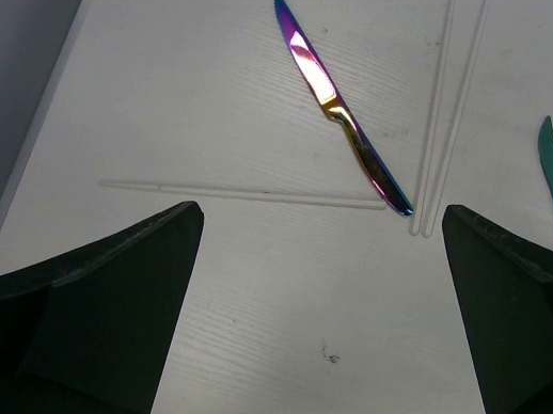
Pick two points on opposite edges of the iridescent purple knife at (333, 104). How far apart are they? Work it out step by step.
Real size ≈ 19.8 cm
Opposite edges: (275, 11), (402, 215)
Apparent size = √((402 − 275)² + (215 − 11)²) = 240 px
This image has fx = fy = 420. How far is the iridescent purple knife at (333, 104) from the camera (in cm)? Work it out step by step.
Distance = focal length × real size ÷ apparent size = 420 × 19.8 ÷ 240 = 34.6 cm
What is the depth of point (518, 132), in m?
0.348
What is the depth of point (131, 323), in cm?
10.0
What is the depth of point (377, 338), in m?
0.331
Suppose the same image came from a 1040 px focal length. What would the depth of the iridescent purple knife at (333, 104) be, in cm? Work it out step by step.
Distance = focal length × real size ÷ apparent size = 1040 × 19.8 ÷ 240 = 85.8 cm
